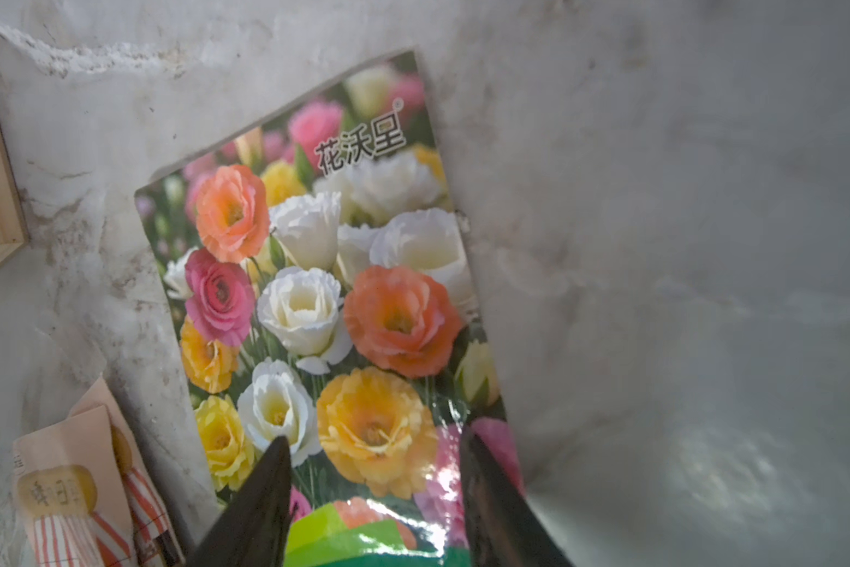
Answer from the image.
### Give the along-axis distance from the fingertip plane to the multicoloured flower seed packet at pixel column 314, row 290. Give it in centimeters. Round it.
around 3 cm

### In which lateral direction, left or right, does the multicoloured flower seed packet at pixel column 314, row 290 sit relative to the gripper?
left

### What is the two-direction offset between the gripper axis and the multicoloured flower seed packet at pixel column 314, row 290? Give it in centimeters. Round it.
2 cm left, then 3 cm up

